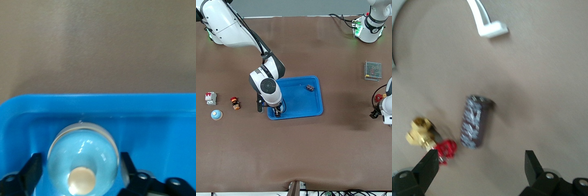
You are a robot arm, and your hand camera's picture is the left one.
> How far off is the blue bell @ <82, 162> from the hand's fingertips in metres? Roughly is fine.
Approximately 0.05 m.
